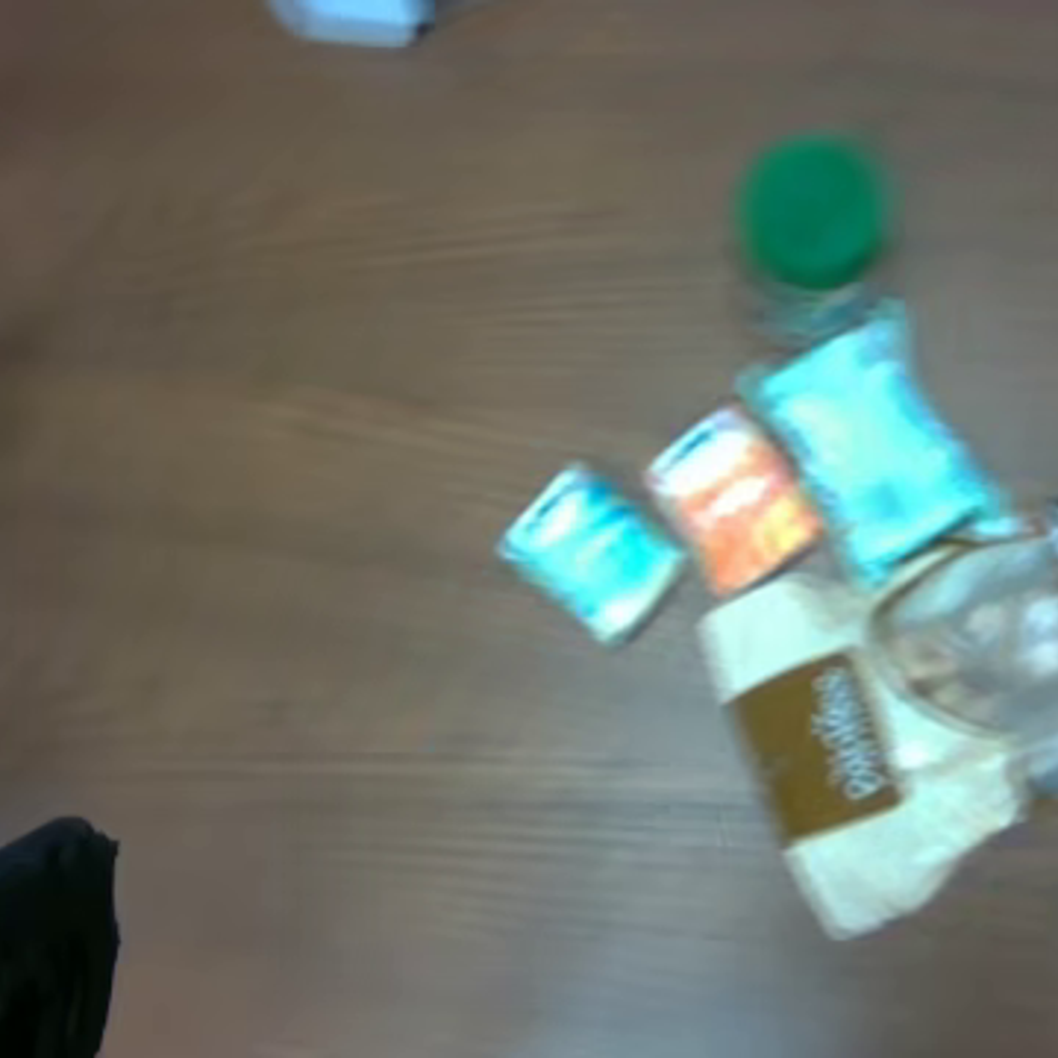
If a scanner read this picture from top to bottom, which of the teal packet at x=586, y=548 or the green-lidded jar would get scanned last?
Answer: The teal packet.
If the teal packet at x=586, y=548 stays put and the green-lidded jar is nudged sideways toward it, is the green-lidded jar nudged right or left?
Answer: Left.
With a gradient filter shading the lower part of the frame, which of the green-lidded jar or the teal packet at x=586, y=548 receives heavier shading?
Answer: The teal packet.
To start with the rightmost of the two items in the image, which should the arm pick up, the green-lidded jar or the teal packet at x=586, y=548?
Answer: The green-lidded jar.
